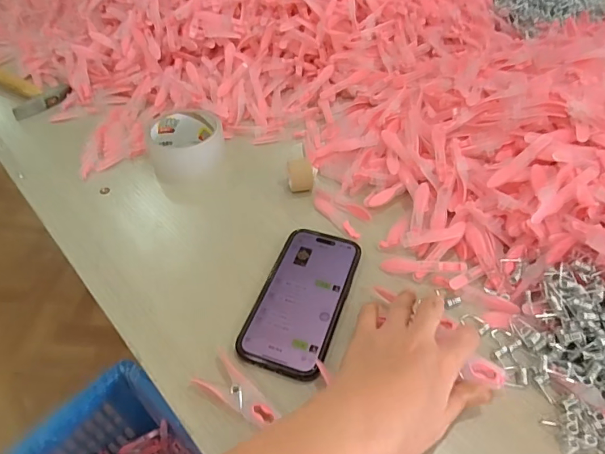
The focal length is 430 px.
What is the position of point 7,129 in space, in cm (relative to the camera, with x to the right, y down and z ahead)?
(-40.7, -13.4, 59.5)

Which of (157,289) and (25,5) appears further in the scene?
(25,5)

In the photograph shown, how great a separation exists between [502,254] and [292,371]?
9.00 inches

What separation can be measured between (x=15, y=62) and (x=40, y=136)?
25.4 centimetres

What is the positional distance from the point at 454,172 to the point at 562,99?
0.425 feet

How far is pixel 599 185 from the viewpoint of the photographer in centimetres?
41.3

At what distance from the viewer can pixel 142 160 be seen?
55.8cm

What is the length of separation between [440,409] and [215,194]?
0.341 m

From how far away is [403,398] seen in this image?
26.9 cm

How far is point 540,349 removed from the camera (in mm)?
356

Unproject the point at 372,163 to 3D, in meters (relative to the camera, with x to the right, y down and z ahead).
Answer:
(0.082, -0.074, 0.502)

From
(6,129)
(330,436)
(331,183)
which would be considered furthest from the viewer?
(6,129)

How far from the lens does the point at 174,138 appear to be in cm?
56.7

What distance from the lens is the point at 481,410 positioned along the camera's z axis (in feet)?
1.082

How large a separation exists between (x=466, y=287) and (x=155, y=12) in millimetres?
618

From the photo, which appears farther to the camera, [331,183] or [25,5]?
[25,5]

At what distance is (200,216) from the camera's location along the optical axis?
0.489 metres

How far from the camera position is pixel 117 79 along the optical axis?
667 mm

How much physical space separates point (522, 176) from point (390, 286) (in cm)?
17.2

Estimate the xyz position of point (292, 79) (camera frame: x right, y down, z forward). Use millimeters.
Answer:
(-15, -224, 654)

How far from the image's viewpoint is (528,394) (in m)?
0.337

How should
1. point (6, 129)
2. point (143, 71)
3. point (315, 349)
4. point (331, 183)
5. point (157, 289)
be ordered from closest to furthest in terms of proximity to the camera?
1. point (315, 349)
2. point (157, 289)
3. point (331, 183)
4. point (6, 129)
5. point (143, 71)

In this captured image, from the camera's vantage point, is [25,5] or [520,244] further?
[25,5]
